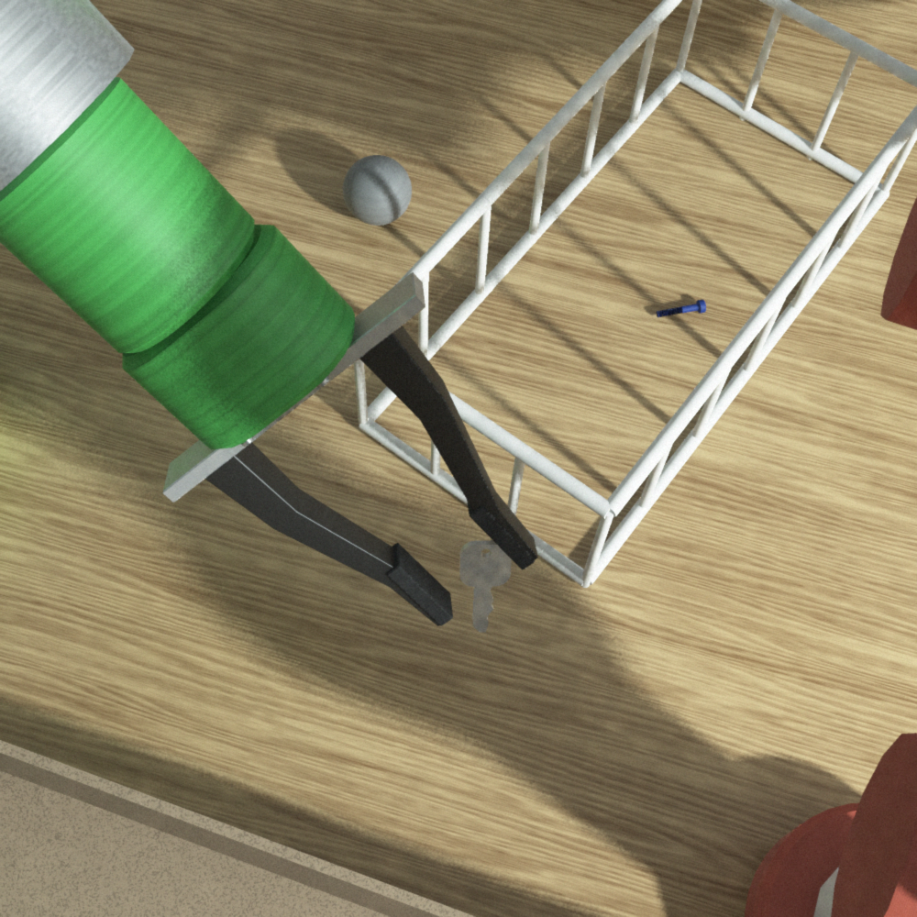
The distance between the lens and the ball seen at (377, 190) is 73.0 cm.
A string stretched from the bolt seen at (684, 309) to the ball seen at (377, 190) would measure 18.6 cm.
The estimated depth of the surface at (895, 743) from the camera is 48.3 cm.
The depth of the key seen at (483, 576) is 49.9 cm.
